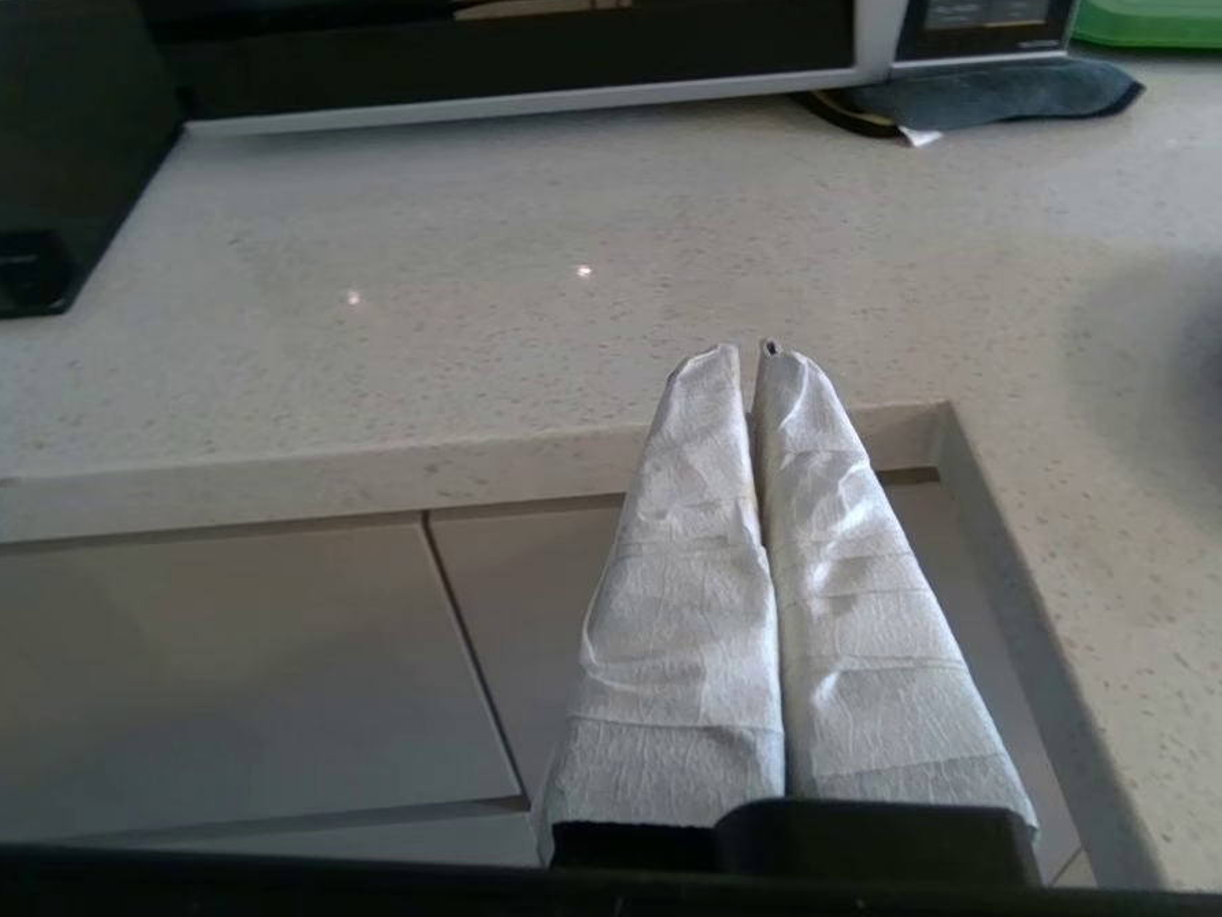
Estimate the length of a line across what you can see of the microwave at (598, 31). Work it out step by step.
True size ≈ 48.2 cm
Endpoints: (148, 31), (1067, 31)
Size in pixels = 1067 - 148 = 919 px
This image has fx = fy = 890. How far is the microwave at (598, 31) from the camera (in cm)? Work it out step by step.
Distance = focal length * true size / size in pixels = 890 * 48.2 / 919 = 46.7 cm
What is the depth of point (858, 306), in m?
0.390
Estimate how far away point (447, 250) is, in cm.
43.8
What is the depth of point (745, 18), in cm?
45.7
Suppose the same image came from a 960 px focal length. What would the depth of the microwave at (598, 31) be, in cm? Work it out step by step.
Distance = focal length * true size / size in pixels = 960 * 48.2 / 919 = 50.4 cm
